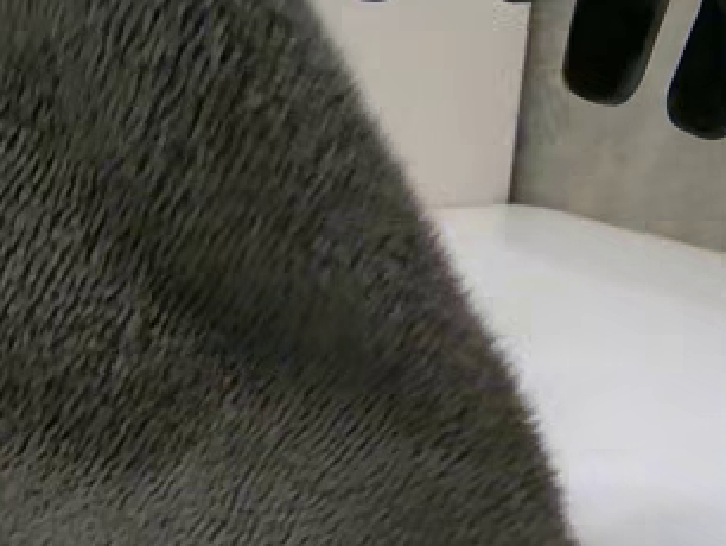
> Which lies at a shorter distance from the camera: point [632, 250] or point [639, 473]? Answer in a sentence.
Between point [639, 473] and point [632, 250], the nearer to the camera turns out to be point [639, 473].
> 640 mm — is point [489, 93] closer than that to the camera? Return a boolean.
False
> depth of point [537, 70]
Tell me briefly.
The camera sees point [537, 70] at a depth of 862 mm.
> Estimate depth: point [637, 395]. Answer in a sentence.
In this image, the depth of point [637, 395] is roughly 402 mm.
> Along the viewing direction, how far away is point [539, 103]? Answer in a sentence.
The distance from the camera to point [539, 103] comes out to 864 mm.
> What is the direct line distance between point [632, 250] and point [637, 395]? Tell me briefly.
The estimated distance from point [637, 395] to point [632, 250] is 319 mm.
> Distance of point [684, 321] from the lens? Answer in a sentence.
The estimated depth of point [684, 321] from the camera is 518 mm.
